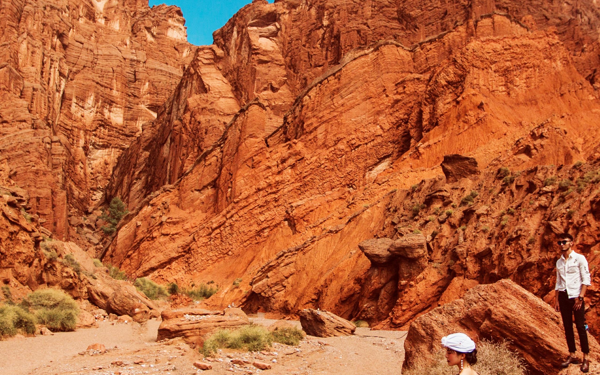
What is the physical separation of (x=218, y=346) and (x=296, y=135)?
97.1 feet

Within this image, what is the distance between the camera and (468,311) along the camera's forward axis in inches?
328

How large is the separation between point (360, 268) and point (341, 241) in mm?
4935

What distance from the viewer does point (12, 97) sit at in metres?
51.4

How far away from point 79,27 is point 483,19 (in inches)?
2102

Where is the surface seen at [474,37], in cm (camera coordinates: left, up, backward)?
(-1320, 1124, -4017)

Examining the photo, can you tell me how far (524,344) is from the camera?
7582mm

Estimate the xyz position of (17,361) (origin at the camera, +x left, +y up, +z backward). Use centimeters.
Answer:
(620, -385, -1221)

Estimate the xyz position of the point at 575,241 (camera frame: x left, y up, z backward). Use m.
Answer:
(-7.86, -1.53, -15.03)

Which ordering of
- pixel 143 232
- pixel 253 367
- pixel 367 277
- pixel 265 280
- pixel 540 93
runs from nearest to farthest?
1. pixel 253 367
2. pixel 367 277
3. pixel 265 280
4. pixel 540 93
5. pixel 143 232

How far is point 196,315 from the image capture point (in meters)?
16.5

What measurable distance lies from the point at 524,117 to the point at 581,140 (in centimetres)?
404

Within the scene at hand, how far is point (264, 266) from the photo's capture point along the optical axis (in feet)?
106

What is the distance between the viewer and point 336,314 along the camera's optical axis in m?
24.8

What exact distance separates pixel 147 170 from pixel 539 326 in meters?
58.6

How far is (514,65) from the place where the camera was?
3852 cm

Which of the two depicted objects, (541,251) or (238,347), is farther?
(541,251)

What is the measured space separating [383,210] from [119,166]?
4678cm

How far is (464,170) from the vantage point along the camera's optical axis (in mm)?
28941

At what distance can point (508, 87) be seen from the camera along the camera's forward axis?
3771 cm

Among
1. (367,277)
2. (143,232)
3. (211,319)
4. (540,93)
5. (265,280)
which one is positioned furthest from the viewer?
(143,232)

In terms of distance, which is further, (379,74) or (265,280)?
(379,74)
